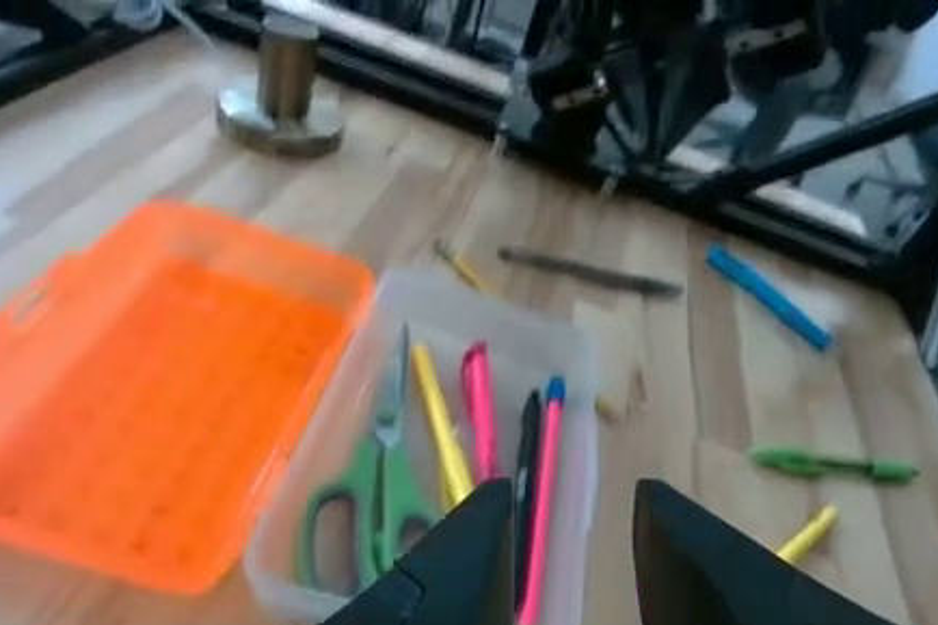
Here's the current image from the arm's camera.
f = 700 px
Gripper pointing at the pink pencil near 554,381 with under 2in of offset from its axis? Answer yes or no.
no
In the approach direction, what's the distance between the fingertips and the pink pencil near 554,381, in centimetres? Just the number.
30
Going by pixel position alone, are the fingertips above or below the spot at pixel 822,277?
below
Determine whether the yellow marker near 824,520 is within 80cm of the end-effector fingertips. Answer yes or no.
yes
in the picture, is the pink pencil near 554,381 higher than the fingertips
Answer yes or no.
yes
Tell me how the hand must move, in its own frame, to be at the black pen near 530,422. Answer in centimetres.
1 to the left, 9 down and 26 forward
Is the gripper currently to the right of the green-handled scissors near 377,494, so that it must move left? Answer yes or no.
yes
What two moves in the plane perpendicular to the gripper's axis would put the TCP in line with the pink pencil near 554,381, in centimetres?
1 to the right and 8 down
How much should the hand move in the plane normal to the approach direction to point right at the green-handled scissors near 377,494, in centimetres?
8 to the left and 10 down
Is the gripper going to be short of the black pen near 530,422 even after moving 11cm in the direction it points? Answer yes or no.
yes
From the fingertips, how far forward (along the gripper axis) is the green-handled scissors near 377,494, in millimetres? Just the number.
188
